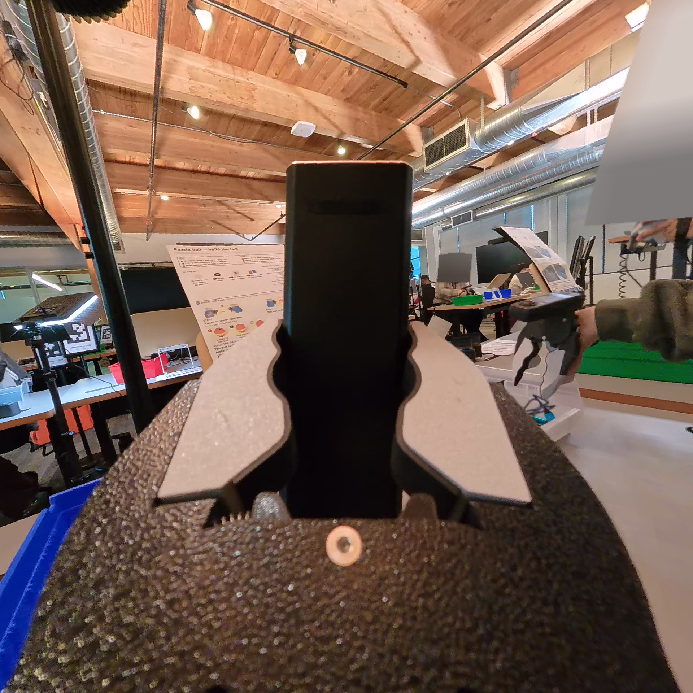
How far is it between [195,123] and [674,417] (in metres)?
5.08

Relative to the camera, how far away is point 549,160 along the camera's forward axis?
16.019 ft

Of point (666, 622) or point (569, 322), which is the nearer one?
point (666, 622)

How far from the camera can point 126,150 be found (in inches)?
136.54

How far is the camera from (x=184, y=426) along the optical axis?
75 mm

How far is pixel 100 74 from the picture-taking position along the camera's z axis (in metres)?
2.39

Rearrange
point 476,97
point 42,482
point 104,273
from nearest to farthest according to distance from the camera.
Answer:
point 104,273 < point 42,482 < point 476,97

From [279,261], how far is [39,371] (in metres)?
2.03

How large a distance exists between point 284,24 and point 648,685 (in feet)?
12.81

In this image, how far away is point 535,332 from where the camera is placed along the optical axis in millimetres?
523

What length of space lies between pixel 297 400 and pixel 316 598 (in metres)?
0.08

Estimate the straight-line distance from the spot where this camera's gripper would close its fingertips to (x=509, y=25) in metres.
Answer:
4.53

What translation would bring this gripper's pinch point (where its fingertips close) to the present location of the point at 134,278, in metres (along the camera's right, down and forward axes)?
(-1.041, -0.324, 1.285)

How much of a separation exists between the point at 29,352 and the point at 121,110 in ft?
10.01

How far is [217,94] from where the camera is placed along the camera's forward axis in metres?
2.87

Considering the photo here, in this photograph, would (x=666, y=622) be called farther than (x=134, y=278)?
No

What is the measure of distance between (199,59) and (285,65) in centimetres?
83.0

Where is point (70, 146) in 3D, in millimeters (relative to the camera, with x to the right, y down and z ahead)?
(-659, -478, 695)

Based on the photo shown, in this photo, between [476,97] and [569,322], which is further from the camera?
[476,97]

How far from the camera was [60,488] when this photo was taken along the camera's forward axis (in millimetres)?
1882

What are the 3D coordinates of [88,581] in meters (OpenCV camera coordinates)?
(-0.042, 0.039, 0.048)

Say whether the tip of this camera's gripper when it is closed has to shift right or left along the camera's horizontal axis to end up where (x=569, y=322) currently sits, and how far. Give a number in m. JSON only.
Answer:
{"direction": "right", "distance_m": 0.362}

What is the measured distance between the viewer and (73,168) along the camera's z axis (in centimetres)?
70.0

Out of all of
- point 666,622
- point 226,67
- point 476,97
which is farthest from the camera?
point 476,97

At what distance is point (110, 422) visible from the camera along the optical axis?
2945mm

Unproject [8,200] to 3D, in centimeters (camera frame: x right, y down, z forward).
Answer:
(-527.0, -227.1, 453.3)

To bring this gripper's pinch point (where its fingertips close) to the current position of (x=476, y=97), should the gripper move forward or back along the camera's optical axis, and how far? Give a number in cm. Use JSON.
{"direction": "forward", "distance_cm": 323.2}
